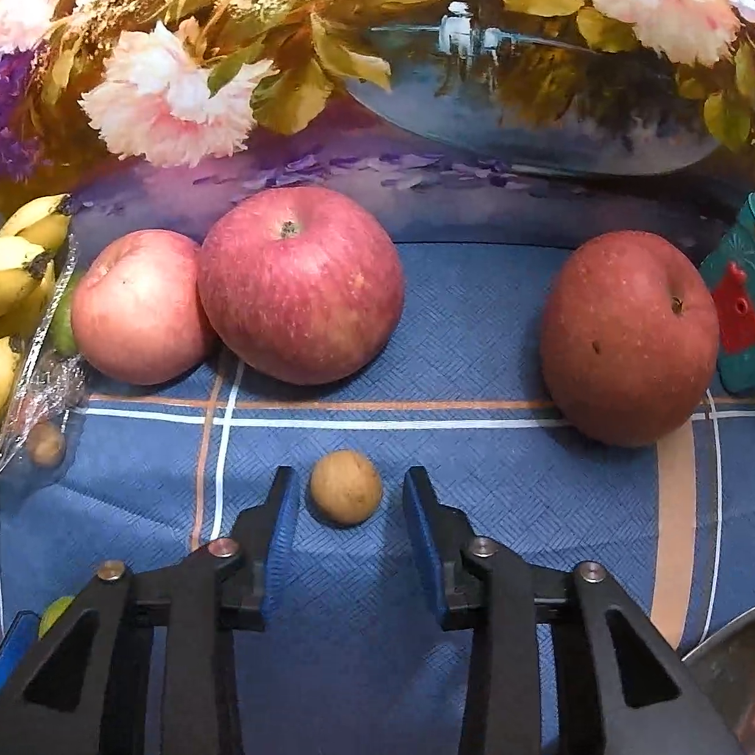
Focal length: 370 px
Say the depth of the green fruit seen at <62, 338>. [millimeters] Close to 149 mm.
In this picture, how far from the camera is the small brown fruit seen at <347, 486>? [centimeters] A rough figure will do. Roughly 12 cm.
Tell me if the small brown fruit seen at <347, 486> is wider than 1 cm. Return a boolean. True
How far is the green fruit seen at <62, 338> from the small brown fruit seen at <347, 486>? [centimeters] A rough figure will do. They're about 16 cm apart.
